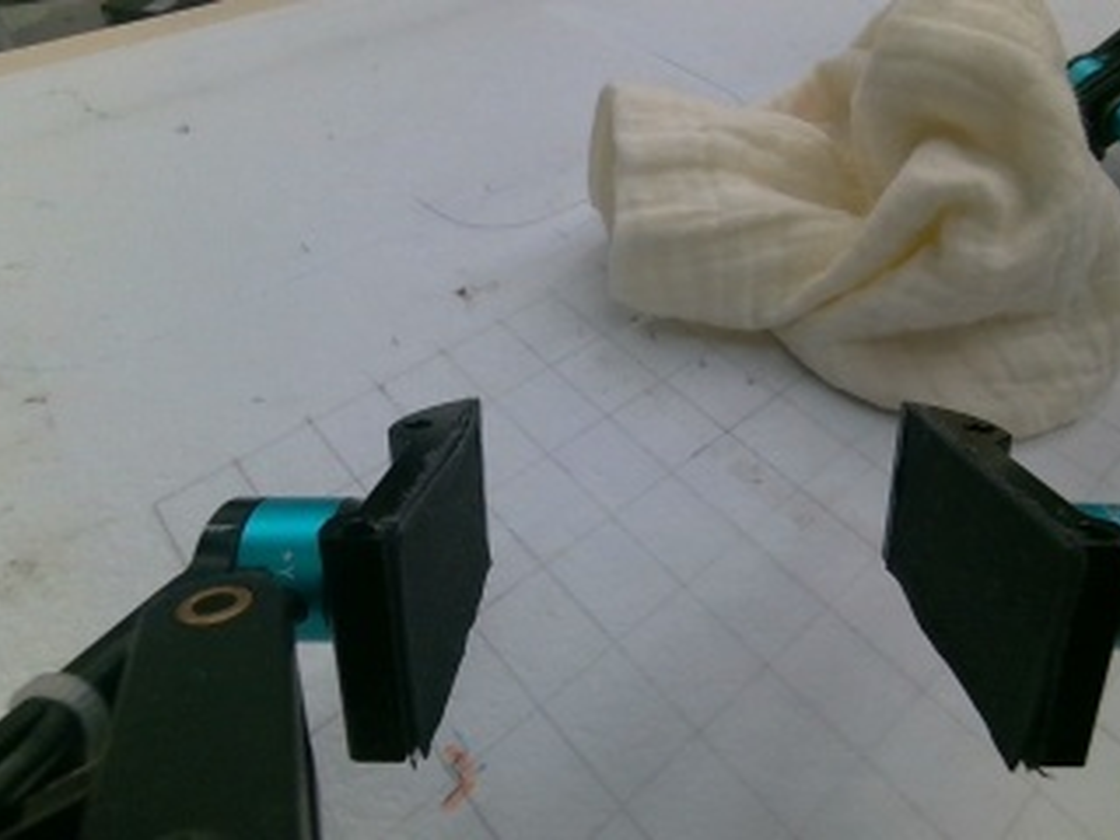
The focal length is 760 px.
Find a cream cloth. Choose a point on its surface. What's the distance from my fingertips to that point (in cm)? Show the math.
Where the fingertips would meet: pixel (681, 470), depth: about 11.4 cm
Cream cloth: pixel (880, 218), depth: about 18.0 cm
Forward = object depth - fingertip depth = 18.0 - 11.4 = 6.6 cm
Right of the fingertips: about 5.3 cm
Down from the fingertips: about -5.5 cm
Total distance = sqrt(forward^2 + right^2 + down^2) = sqrt(6.6^2 + 5.3^2 + (-5.5)^2) = 10.1 cm
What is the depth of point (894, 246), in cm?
18.1
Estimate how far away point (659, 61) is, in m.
0.346
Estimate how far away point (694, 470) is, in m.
0.187
